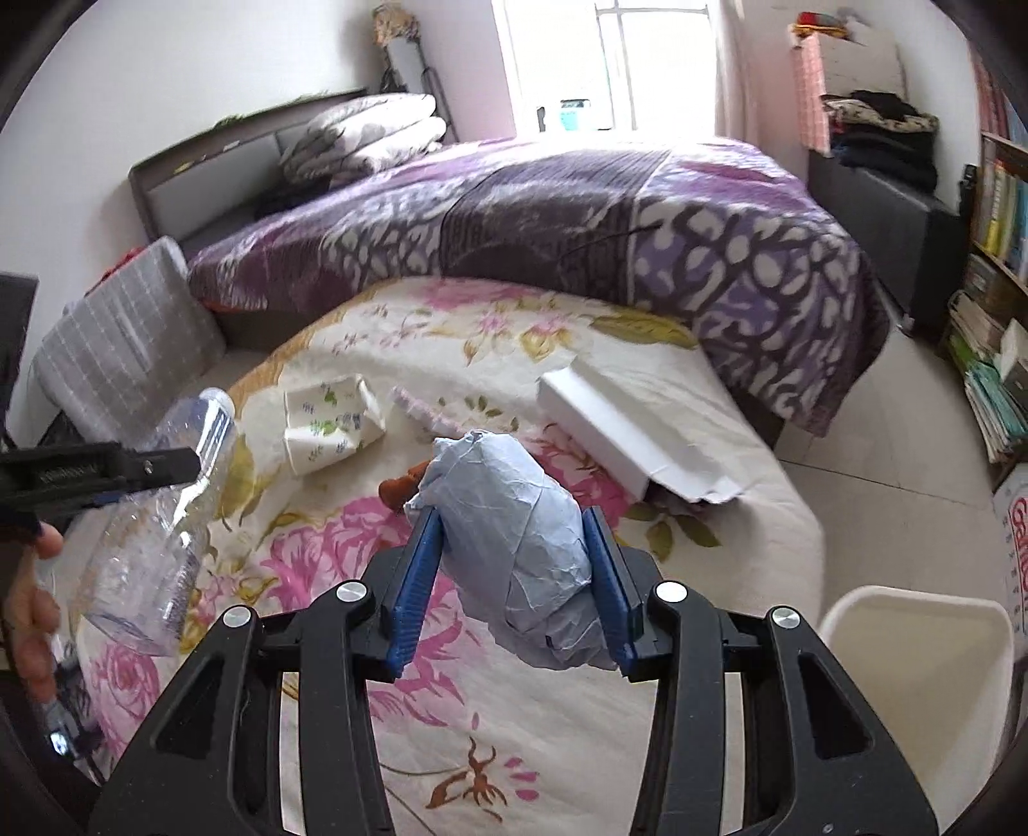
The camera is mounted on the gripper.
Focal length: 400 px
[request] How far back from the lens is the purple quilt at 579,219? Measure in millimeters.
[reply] 421 mm
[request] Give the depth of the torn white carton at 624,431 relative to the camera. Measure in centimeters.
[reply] 22.5 cm
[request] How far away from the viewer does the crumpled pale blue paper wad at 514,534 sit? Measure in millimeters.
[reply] 105 mm
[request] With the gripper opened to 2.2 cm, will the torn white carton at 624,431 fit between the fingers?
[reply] no
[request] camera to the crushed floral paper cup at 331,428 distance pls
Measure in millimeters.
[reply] 287 mm
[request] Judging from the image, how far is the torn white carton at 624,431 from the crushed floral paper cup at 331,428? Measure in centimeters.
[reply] 21.6 cm
